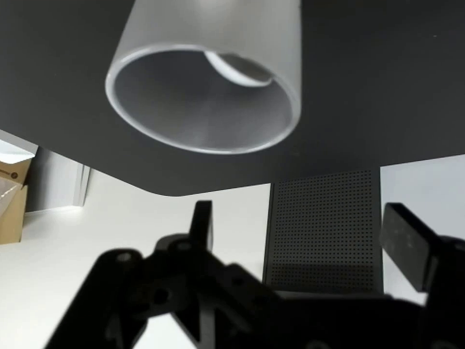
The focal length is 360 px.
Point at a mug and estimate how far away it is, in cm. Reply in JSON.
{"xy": [202, 84], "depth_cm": 20.2}
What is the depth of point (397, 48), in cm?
28.4
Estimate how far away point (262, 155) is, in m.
0.494
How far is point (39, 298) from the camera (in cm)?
162.4
